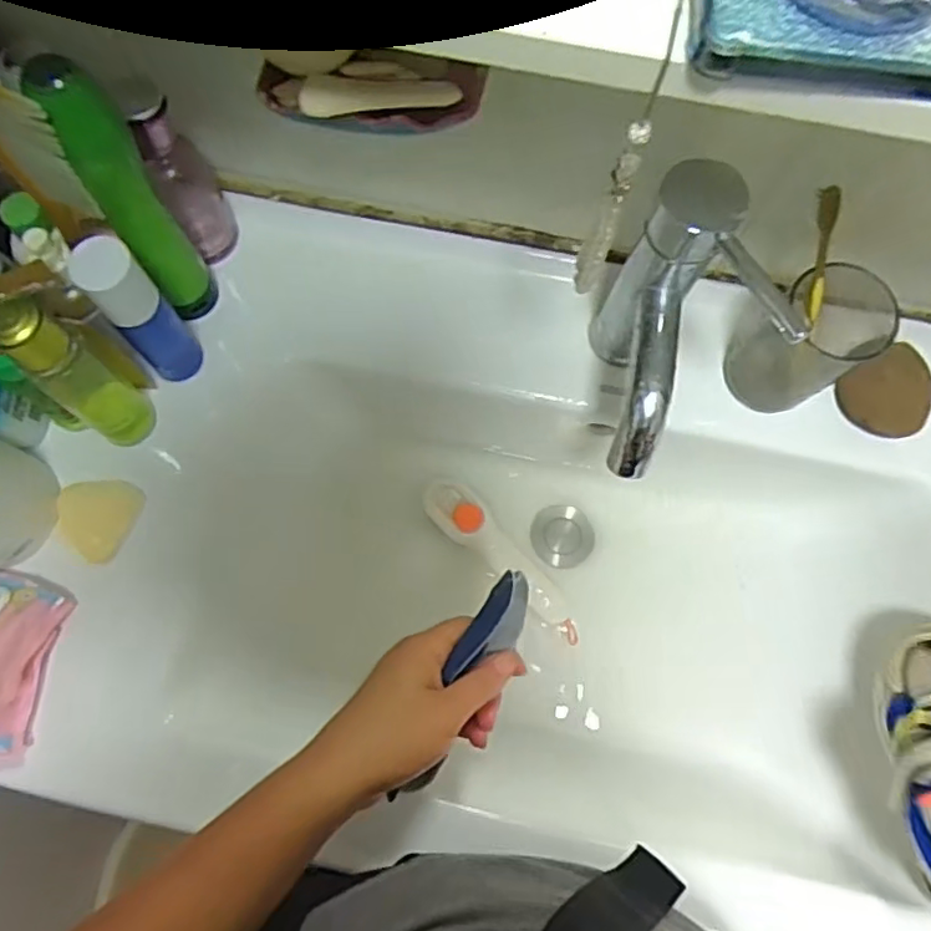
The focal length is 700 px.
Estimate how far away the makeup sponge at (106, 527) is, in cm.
52.5
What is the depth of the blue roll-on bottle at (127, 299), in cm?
48.8
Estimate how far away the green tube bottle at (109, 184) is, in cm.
46.9
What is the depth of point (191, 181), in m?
0.50
